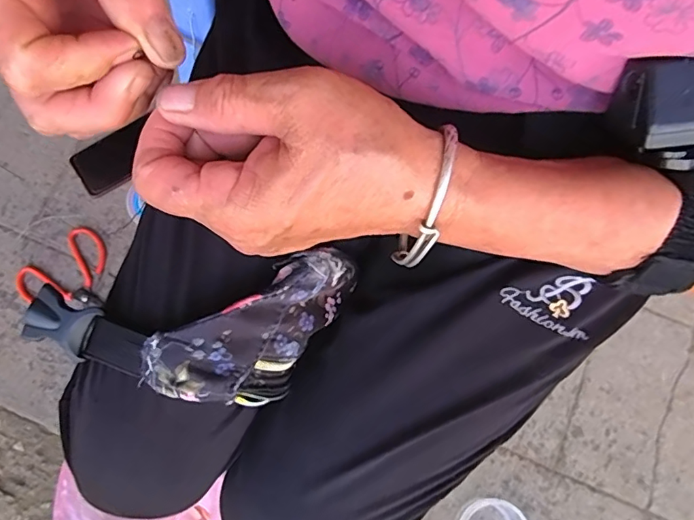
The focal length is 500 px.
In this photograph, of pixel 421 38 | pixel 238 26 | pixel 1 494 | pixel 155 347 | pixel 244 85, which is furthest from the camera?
pixel 1 494

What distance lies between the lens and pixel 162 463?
26.3 centimetres

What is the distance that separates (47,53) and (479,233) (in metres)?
0.176

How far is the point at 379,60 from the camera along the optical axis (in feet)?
0.810

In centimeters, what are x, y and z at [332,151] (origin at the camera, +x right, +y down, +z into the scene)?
(-0.6, -3.9, 17.7)

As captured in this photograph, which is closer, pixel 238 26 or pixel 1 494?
pixel 238 26

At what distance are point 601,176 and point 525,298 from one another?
0.315 ft

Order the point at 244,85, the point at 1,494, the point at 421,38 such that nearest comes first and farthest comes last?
the point at 244,85 < the point at 421,38 < the point at 1,494

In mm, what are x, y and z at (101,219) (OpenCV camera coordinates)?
(-364, -60, 695)

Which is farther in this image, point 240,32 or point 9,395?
point 9,395

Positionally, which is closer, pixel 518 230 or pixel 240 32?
pixel 518 230

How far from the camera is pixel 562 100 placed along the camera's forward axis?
0.232 meters

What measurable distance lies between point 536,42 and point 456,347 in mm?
158

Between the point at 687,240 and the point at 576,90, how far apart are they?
0.251ft

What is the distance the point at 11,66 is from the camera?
0.165 meters

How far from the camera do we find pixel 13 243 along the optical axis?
2.217 ft

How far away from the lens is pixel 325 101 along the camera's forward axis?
0.176 m

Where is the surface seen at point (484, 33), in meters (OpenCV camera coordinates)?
(0.055, -0.094, 0.216)

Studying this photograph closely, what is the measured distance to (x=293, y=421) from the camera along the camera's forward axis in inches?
11.64

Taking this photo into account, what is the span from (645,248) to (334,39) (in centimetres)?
16.8

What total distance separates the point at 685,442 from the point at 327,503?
2.166 feet

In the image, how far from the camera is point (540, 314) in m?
0.289

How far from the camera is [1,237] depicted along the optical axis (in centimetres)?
67.4
